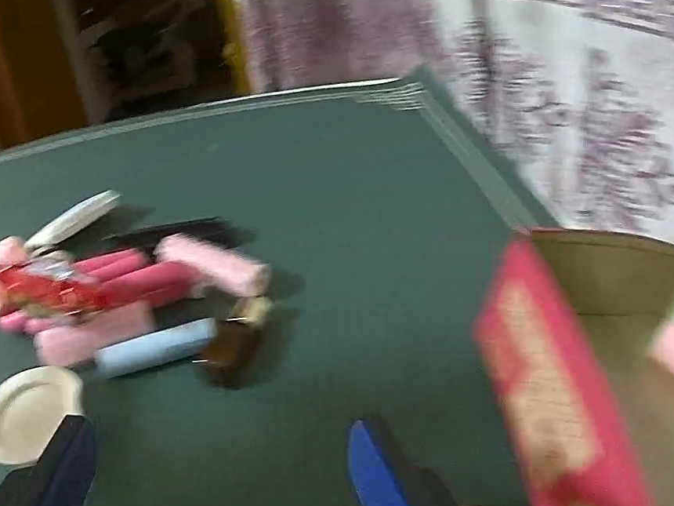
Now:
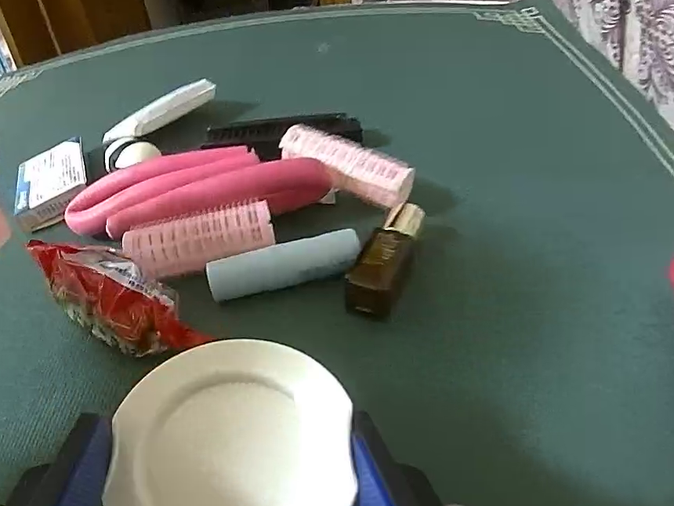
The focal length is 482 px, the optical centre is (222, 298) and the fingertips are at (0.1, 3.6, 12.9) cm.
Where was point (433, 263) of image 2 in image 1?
[280, 338]
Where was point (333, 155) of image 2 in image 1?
[201, 257]
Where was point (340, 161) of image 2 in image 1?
[207, 262]
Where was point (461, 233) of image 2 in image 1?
[306, 311]
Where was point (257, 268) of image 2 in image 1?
[138, 352]
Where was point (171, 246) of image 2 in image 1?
[73, 339]
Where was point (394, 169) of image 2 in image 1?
[247, 266]
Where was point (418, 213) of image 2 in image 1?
[263, 303]
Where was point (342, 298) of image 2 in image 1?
[201, 372]
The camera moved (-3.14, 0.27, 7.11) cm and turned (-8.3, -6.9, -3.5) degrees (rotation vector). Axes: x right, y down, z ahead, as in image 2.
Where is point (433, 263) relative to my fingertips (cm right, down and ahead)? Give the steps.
In image 1: (280, 338)
Lens distortion: too large to triangulate
Depth by eye: about 20.7 cm
Right of the camera: about 9.8 cm
Down from the camera: about -1.6 cm
From the fingertips = (right, down, depth) - fingertips = (9.8, -1.6, 20.7) - (0.1, 3.6, 12.9) = (9.7, -5.2, 7.8) cm
Between the fingers? no
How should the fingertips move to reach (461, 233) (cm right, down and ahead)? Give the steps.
In image 1: (306, 311)
Lens distortion: too large to triangulate
Depth by eye: about 21.6 cm
Right of the camera: about 11.8 cm
Down from the camera: about -3.2 cm
From the fingertips = (right, down, depth) - fingertips = (11.8, -3.2, 21.6) - (0.1, 3.6, 12.9) = (11.7, -6.8, 8.7) cm
Between the fingers? no
